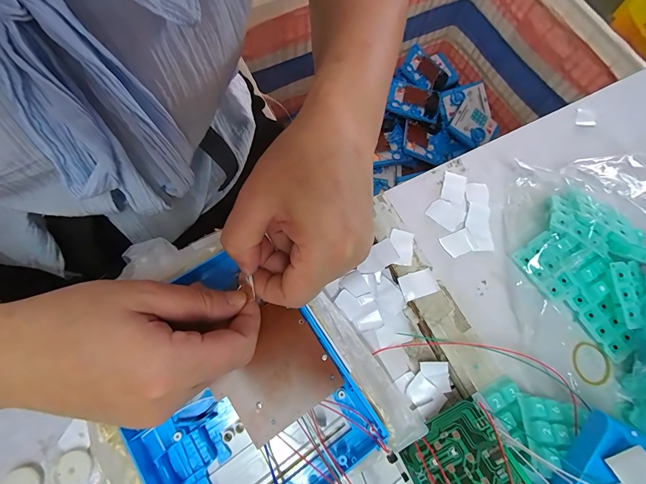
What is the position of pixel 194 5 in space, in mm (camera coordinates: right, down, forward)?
(-68, -125, 172)

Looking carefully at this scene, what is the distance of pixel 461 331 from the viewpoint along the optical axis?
25.7cm

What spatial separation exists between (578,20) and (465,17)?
13.76 inches

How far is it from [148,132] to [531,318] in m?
0.310

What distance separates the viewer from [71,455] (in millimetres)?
223

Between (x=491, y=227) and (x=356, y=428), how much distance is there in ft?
0.658

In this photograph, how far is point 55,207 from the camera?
0.781 feet

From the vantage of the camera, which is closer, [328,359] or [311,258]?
[311,258]

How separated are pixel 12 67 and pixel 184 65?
0.082 meters

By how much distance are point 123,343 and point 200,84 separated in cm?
16.5

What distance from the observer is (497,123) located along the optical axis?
1.103m

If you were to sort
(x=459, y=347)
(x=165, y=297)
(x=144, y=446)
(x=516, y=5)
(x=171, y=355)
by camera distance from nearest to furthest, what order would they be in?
(x=171, y=355) < (x=165, y=297) < (x=144, y=446) < (x=459, y=347) < (x=516, y=5)

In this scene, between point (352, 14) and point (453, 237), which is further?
point (453, 237)

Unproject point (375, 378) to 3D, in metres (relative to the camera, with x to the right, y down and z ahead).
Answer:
(0.037, 0.096, 0.228)

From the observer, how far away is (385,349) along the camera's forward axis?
0.262 metres

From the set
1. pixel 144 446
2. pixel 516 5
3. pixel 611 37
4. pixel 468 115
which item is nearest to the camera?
pixel 144 446

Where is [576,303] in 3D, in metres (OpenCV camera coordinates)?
(0.207, 0.050, 0.265)

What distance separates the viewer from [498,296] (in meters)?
0.270

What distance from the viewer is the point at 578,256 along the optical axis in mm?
266

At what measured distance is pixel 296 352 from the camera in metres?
0.222

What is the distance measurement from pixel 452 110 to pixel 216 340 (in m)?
1.142

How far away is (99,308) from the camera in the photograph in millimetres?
149

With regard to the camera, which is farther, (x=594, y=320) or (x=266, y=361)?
(x=594, y=320)
